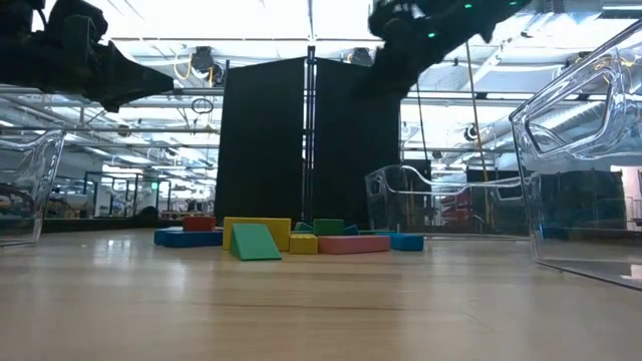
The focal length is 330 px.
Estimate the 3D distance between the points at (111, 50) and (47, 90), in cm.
9.8
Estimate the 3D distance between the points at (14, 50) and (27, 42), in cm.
1.6
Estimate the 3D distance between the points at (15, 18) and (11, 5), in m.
0.015
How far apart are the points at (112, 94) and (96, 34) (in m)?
0.079
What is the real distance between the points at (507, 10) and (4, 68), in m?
0.618
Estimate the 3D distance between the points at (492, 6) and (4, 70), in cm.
59.5
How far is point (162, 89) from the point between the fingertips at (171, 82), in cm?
1.6
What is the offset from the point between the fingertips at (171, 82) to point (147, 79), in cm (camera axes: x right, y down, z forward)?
-1.7, 0.4, -2.8
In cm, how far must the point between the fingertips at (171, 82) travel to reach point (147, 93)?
3.4
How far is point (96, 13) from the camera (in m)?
0.405
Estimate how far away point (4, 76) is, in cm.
36.7
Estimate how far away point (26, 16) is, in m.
0.383
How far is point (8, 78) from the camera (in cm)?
37.0
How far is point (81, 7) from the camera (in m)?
0.390
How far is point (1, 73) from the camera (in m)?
0.364
